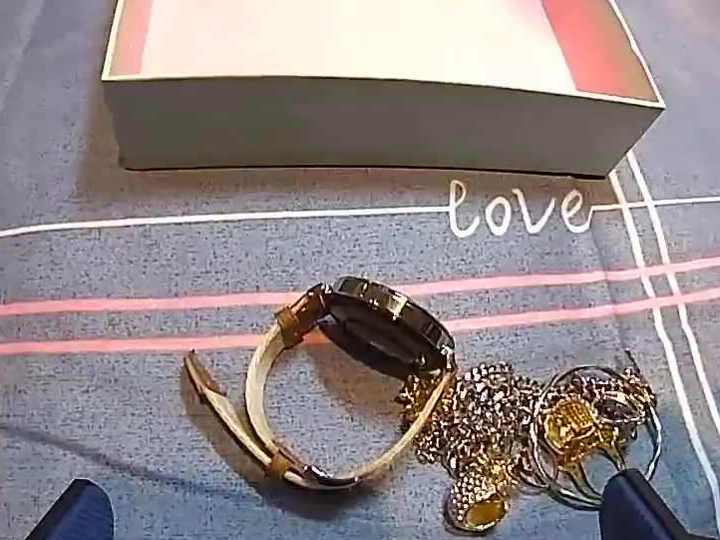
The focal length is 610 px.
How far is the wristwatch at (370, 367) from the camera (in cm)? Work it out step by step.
Physical size ~ 7.0 cm
Endpoints: (235, 439), (446, 328)
Apparent size = sqrt((446 - 235)**2 + (439 - 328)**2) = 238 px
Distance from the camera = focal length * physical size / apparent size = 610 * 7.0 / 238 = 17.9 cm
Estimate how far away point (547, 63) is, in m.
0.269
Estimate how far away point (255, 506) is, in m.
0.173
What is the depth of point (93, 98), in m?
0.227
